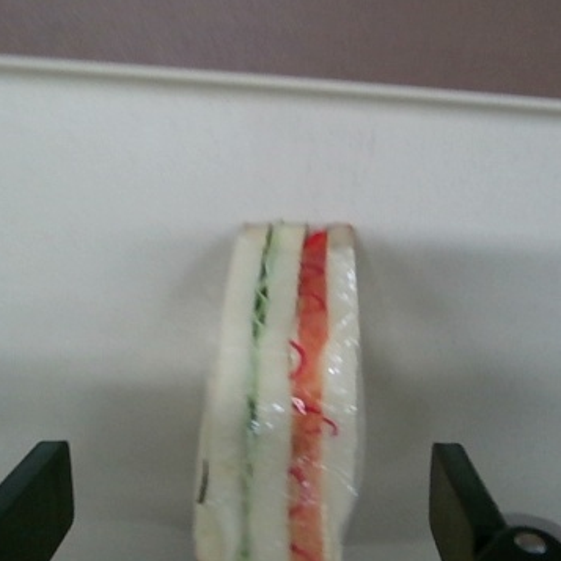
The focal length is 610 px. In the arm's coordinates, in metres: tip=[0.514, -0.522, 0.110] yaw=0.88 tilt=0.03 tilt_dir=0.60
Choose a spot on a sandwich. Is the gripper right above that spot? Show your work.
Sandwich: pixel (283, 421)
Where the gripper would land: (259, 410)
Offset right in the image ≈ 0.008 m
Offset up in the image ≈ -0.003 m
Image right, in the arm's axes = (cos(yaw), sin(yaw)) = (cos(0.88), sin(0.88)) = (0.637, 0.771)
Image up, in the arm's axes = (-sin(yaw), cos(yaw)) = (-0.771, 0.637)
Move = offset right × image right + offset up × image up = 0.008 × (0.637, 0.771) + (-0.003) × (-0.771, 0.637) = (0.007, 0.004) m
Goal = tip + move = (0.514, -0.522) + (0.007, 0.004) = (0.521, -0.518) m
Distance to move = √(0.007² + 0.004²) = 0.008 m
Lined up (within 0.02 m)? 0.008 < 0.02, so yes
